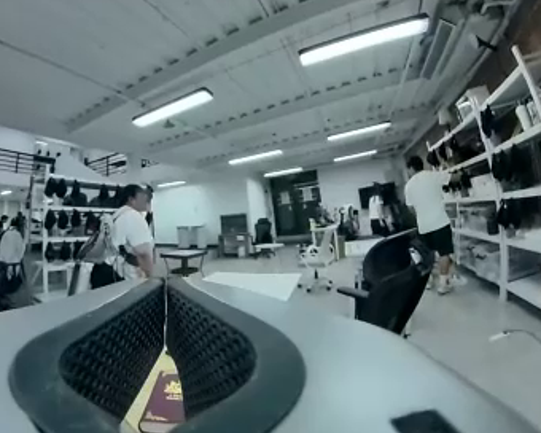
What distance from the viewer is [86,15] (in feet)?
3.534

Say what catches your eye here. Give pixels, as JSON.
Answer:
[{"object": "red book", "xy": [163, 398]}]

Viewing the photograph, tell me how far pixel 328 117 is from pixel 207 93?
2968 mm

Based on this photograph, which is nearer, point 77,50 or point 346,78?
point 77,50

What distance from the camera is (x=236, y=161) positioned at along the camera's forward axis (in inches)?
196.05

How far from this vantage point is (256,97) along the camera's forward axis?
3.358 m

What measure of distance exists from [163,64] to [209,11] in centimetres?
86.2

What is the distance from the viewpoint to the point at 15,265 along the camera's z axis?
187.0cm

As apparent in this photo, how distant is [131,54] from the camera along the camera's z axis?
1739 millimetres

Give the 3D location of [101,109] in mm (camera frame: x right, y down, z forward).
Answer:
(-2232, -1430, 2470)

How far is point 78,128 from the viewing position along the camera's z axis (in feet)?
8.642

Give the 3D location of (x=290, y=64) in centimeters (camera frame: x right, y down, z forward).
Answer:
(35.4, -176.4, 263.6)

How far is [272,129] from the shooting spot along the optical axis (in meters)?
4.724

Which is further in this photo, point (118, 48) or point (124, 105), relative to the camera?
point (124, 105)

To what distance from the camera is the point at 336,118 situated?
4.727 metres

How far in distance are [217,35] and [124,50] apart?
94.6 cm

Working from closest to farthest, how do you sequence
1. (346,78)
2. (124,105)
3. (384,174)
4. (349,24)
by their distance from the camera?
(349,24), (124,105), (346,78), (384,174)

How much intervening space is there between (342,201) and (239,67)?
13.717ft
